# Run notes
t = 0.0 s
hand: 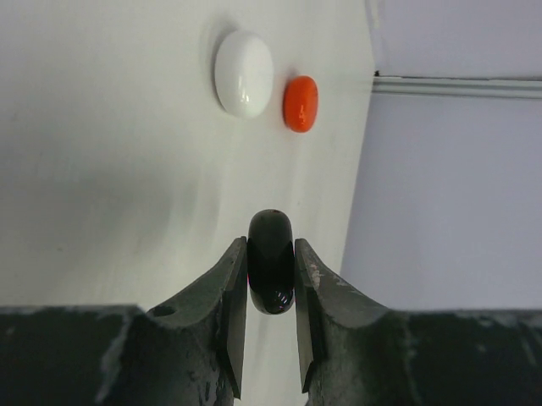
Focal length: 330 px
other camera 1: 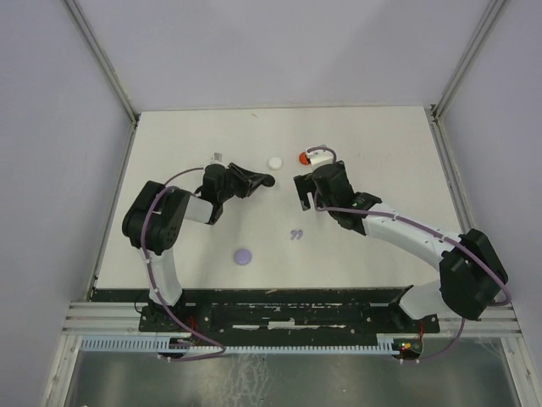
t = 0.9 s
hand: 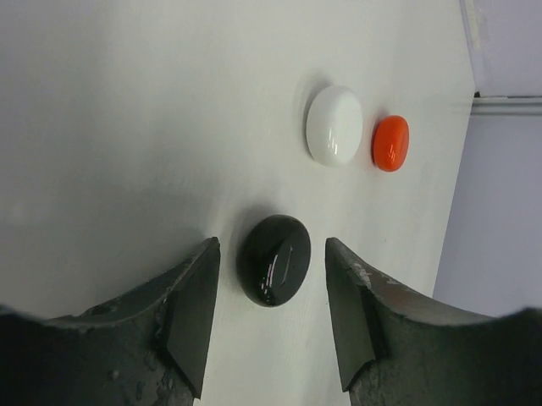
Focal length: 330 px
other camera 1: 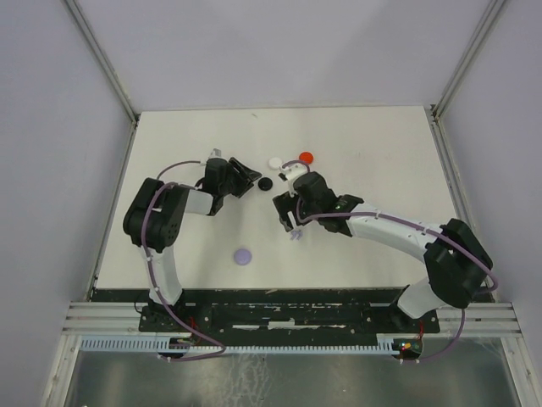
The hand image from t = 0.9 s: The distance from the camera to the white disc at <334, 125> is 0.19 m.
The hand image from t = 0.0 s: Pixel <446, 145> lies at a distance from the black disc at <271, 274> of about 0.72 m.
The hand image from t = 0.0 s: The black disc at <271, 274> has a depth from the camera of 0.14 m.
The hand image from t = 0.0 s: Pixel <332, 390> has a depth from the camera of 0.07 m.
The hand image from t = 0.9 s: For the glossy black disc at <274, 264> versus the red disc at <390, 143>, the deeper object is the red disc.
